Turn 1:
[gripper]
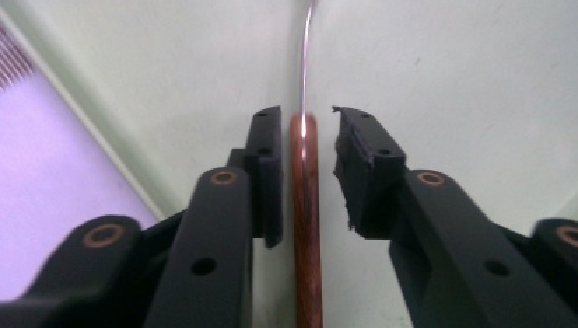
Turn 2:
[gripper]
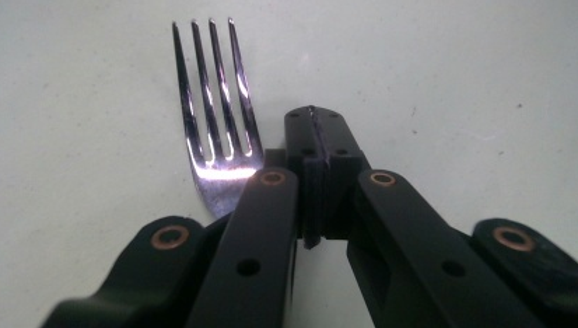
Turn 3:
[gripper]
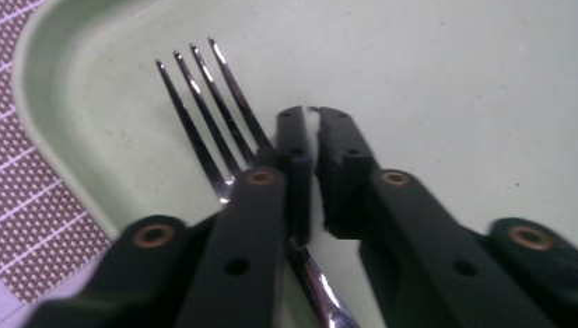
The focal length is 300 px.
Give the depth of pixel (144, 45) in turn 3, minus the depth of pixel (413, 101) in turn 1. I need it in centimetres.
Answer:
-4.2
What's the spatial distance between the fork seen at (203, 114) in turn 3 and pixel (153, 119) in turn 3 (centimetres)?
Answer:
1.6
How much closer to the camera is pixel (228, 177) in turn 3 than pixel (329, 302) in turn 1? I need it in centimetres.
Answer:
2.7
